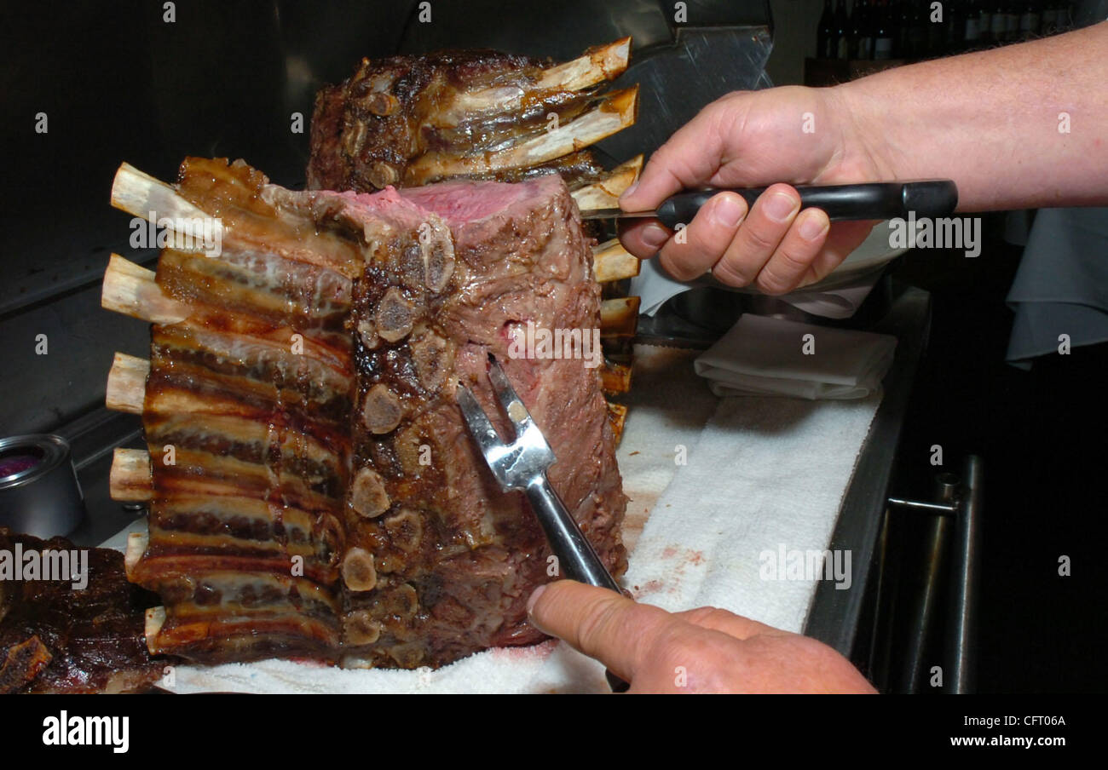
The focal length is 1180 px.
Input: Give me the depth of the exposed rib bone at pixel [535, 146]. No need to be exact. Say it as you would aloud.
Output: seventy-one centimetres
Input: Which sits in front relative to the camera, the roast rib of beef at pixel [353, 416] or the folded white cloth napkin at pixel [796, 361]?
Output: the roast rib of beef
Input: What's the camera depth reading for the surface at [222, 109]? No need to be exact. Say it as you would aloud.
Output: eighty-one centimetres
